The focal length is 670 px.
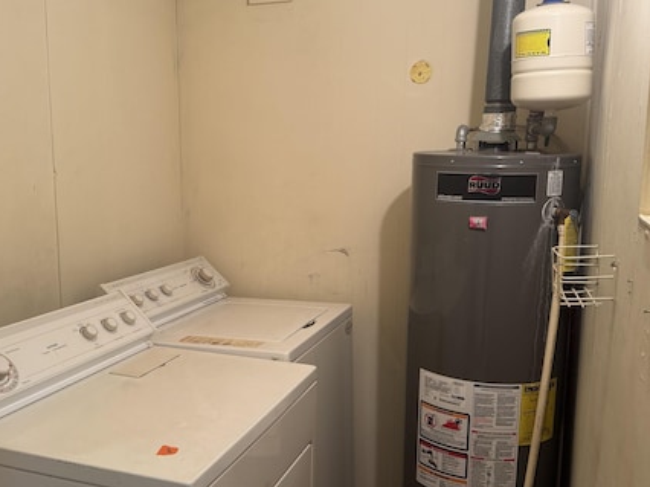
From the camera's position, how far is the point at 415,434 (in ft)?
6.47

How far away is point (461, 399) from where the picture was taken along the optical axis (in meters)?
1.84

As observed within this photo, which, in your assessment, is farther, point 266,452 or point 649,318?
point 266,452

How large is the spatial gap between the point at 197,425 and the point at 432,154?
98 cm

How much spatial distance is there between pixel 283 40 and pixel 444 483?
4.96ft

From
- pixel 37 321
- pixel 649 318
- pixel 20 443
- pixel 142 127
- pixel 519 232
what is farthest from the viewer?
pixel 142 127

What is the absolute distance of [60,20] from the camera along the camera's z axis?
179cm

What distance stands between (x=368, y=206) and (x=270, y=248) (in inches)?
15.2

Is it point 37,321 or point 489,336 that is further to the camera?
point 489,336

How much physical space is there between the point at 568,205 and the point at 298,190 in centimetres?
93

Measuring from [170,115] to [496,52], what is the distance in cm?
114

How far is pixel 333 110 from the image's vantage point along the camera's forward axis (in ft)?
7.51

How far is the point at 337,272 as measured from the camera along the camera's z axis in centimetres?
234

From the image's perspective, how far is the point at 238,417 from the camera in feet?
4.27

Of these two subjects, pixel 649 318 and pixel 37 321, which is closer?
pixel 649 318

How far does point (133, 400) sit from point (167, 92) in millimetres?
1316

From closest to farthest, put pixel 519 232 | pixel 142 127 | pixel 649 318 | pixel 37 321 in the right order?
pixel 649 318 < pixel 37 321 < pixel 519 232 < pixel 142 127

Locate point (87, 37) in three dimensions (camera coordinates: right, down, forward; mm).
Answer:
(-687, -596, 1907)

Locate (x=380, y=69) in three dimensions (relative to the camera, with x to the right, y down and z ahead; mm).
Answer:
(181, -573, 2232)

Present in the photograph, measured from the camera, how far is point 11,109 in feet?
5.33

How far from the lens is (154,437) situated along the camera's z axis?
120 cm

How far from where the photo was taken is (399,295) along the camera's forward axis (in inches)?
90.1

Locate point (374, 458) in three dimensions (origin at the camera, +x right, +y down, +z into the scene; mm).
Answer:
(174, 762, 2366)
